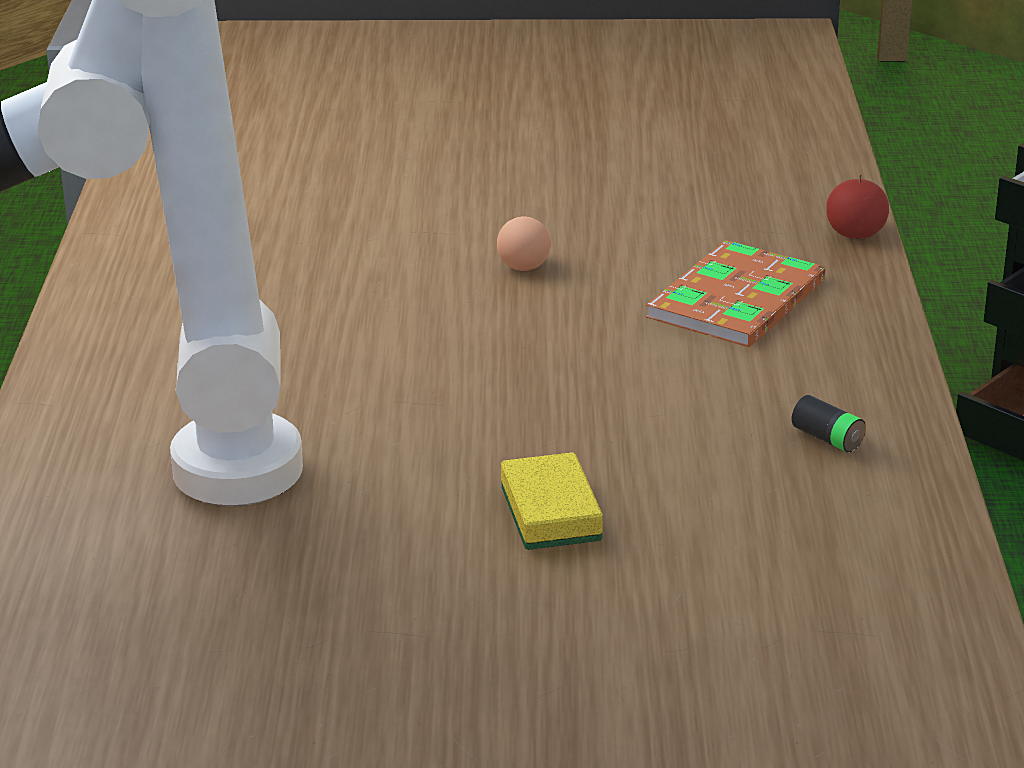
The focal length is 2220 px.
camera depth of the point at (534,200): 8.2 ft
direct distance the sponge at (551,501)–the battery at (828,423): 0.9 ft
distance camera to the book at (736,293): 7.4 ft
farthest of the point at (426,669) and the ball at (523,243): the ball at (523,243)
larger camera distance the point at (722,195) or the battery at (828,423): the point at (722,195)
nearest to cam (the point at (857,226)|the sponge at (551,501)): the sponge at (551,501)
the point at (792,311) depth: 7.4 ft
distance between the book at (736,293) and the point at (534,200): 1.1 ft
